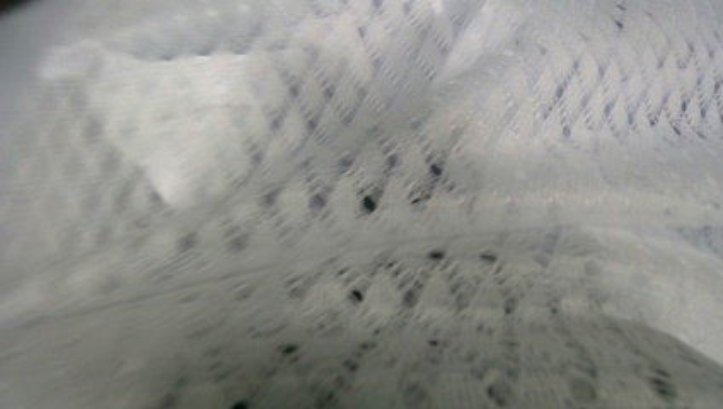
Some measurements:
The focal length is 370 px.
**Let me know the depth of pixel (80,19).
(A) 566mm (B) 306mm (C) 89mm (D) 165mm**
(D)

